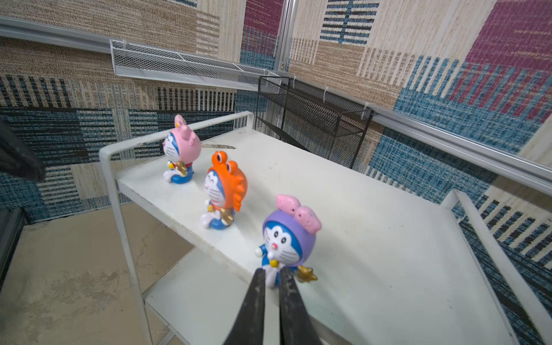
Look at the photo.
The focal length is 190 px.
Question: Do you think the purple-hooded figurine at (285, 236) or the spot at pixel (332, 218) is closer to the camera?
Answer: the purple-hooded figurine at (285, 236)

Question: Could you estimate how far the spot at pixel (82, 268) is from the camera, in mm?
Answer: roughly 411 mm

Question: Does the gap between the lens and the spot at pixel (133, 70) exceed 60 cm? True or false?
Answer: false

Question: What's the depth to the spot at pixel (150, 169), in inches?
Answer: roughly 7.1 in

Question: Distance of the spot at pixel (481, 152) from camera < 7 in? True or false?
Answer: false

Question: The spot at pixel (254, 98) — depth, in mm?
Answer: roughly 737 mm

